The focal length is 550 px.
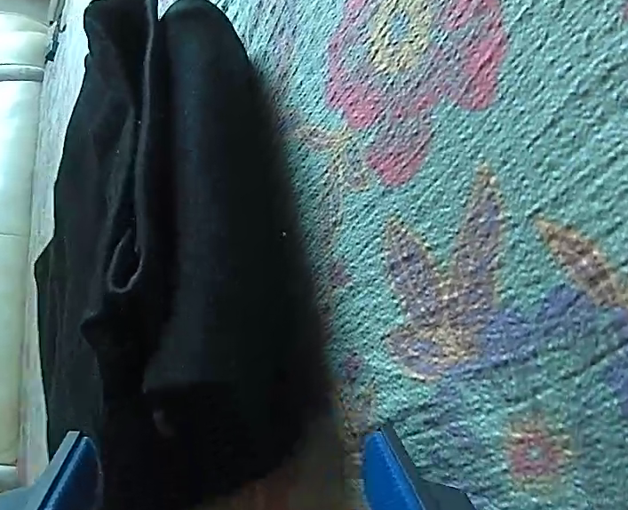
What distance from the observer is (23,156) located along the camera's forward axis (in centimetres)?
151.8

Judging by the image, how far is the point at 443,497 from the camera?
0.283 feet

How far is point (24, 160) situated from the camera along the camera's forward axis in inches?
59.76

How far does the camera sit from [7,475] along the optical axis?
1.10 m

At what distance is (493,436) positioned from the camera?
10.1 cm

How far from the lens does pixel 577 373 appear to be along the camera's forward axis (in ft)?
0.29

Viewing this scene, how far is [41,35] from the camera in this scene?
1.76 metres

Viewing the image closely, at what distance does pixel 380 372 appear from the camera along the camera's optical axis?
0.442ft

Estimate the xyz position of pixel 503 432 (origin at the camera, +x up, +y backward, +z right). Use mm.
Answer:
(-34, -99, 38)

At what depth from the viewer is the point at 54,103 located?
1257 mm

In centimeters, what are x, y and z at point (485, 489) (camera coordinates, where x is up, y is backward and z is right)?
(-4.6, -10.0, 3.6)
